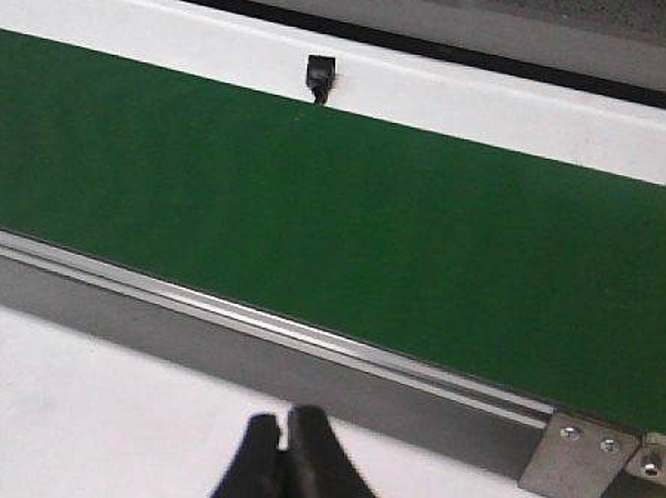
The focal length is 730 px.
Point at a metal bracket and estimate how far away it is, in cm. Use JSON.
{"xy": [579, 455], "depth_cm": 30.5}
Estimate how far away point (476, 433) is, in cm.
35.5
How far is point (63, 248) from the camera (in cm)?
35.2
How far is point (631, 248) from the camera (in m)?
0.348
